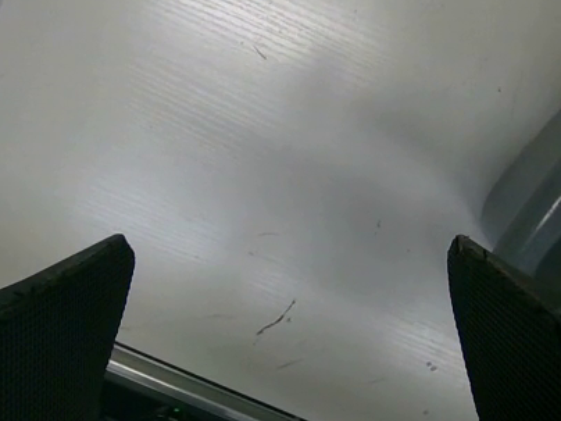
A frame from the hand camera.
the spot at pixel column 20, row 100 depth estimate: 39.0 centimeters
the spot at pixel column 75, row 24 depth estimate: 37.3 centimeters
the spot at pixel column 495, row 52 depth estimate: 35.6 centimeters
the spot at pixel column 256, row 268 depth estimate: 40.8 centimeters
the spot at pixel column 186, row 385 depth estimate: 43.4 centimeters
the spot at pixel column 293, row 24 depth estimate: 36.2 centimeters
